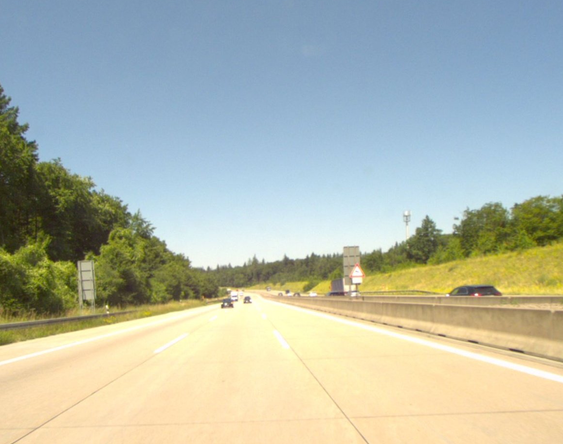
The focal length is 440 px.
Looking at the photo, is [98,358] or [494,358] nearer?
[494,358]

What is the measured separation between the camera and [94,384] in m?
8.15

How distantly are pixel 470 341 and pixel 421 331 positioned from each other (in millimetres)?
3632

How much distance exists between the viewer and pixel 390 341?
14.1 m

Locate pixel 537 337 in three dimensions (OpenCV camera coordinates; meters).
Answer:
(5.50, 2.55, 9.71)

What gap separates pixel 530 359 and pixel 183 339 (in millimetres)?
11725

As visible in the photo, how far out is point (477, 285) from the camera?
57054mm

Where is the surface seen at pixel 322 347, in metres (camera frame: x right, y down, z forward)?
(1.20, 3.85, 13.20)

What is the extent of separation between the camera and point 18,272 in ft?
87.8

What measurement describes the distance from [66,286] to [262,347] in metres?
27.5

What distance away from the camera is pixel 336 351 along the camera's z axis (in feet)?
39.5

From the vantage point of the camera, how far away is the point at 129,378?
8659mm

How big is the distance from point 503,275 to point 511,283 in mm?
4381

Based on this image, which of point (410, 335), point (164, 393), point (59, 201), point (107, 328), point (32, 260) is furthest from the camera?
point (59, 201)

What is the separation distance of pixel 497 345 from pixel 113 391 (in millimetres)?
9123

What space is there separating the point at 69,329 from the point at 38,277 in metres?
6.35

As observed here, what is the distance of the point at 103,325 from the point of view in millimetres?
27412

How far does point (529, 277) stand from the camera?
50.1 metres

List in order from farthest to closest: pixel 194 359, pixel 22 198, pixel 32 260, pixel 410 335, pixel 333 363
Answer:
1. pixel 22 198
2. pixel 32 260
3. pixel 410 335
4. pixel 194 359
5. pixel 333 363

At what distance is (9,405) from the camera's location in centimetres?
652

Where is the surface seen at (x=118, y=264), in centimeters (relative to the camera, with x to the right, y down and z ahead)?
(-1913, 503, 5003)

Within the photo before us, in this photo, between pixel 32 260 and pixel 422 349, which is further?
pixel 32 260

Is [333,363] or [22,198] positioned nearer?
[333,363]
